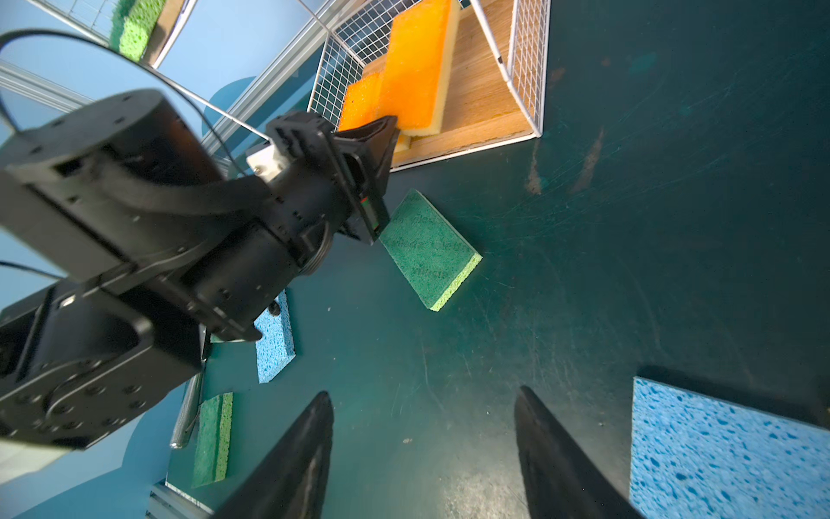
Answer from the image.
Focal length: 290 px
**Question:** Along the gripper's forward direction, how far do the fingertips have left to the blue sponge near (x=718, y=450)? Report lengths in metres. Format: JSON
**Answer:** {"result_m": 0.033}

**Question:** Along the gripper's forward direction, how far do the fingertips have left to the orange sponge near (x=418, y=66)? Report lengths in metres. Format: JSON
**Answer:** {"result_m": 0.242}

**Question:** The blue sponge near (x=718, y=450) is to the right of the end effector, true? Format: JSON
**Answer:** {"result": true}

